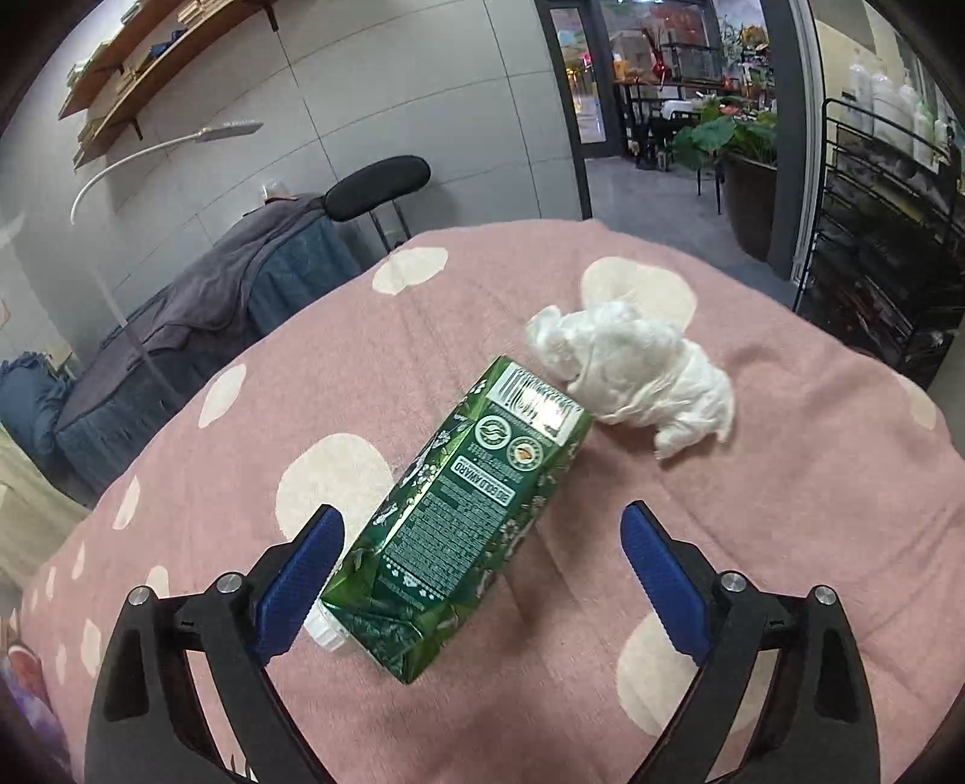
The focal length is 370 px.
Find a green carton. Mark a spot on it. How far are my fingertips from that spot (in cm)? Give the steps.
Where the fingertips would meet: pixel (483, 501), depth ≈ 13.1 cm
Green carton: pixel (437, 543), depth ≈ 11.2 cm
Forward = object depth - fingertip depth = 11.2 - 13.1 = -1.9 cm
Right of the fingertips ≈ -1.5 cm
Down from the fingertips ≈ 0.9 cm
Straight-line distance = √(forward² + right² + down²) = √((-1.9)² + (-1.5)² + 0.9²) = 2.6 cm
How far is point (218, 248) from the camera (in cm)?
61.9
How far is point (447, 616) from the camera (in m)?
0.106
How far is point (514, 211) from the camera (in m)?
1.074
